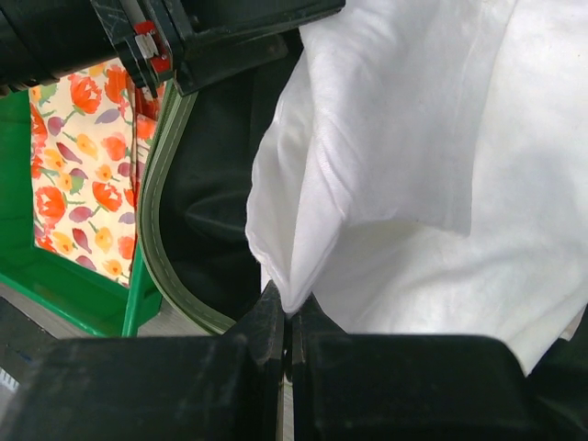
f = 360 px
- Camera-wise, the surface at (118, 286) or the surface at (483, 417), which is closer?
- The surface at (483, 417).
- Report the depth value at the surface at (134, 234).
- 37.5 cm.
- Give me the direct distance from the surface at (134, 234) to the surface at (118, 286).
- 7.9 cm.
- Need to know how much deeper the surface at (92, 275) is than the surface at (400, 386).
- 39.3 cm.
